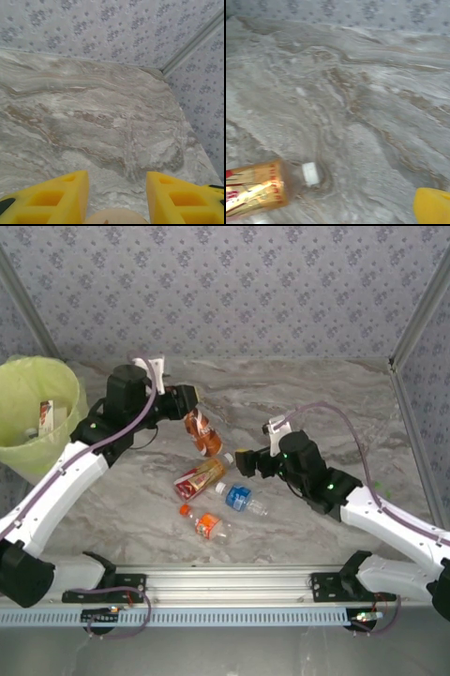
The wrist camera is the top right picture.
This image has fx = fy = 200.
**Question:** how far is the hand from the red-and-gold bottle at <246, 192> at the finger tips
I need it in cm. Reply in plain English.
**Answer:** Distance from the fingertips to the red-and-gold bottle at <246, 192>: 18.2 cm.

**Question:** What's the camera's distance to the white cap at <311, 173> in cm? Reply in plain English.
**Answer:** The depth at the white cap at <311, 173> is 26.5 cm.

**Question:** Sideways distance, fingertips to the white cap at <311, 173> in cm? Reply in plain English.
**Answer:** The left/right displacement of the white cap at <311, 173> relative to the tool tip is 0.3 cm left.

